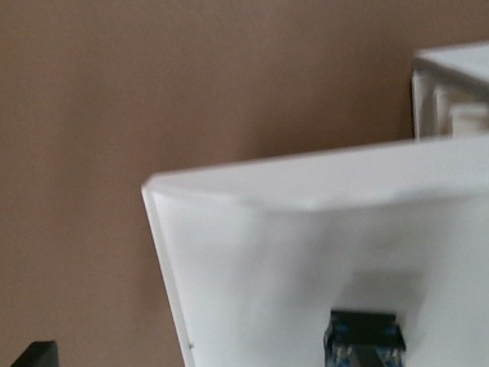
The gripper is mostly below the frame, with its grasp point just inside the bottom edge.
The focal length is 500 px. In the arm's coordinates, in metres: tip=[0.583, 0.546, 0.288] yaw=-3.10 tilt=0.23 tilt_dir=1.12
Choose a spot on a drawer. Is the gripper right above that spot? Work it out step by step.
Drawer: pixel (250, 288)
Spot straight below the gripper: (234, 248)
Error right in the image ≈ 0.008 m
Error up in the image ≈ -0.021 m
Image right, in the arm's axes = (cos(yaw), sin(yaw)) = (cos(-3.10), sin(-3.10)) = (-0.999, -0.042)
Image up, in the arm's axes = (-sin(yaw), cos(yaw)) = (0.042, -0.999)
Move = error right * image right + error up * image up = 0.008 * (-0.999, -0.042) + (-0.021) * (0.042, -0.999) = (-0.009, 0.021) m
Target = tip + move = (0.583, 0.546) + (-0.009, 0.021) = (0.574, 0.567) m
Length of the move = sqrt((-0.009)^2 + 0.021^2) = 0.023 m
Lined up (within 0.02 m)? 0.023 >= 0.02, so no
